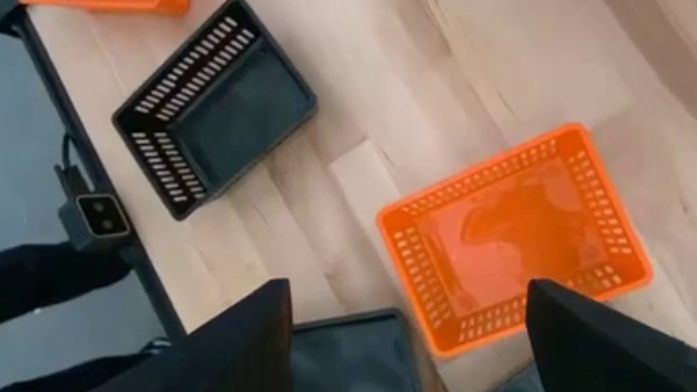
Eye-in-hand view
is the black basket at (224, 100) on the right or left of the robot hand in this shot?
Left
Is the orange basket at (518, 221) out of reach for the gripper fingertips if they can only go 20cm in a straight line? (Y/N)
Y
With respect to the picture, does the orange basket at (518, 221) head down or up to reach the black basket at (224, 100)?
Up
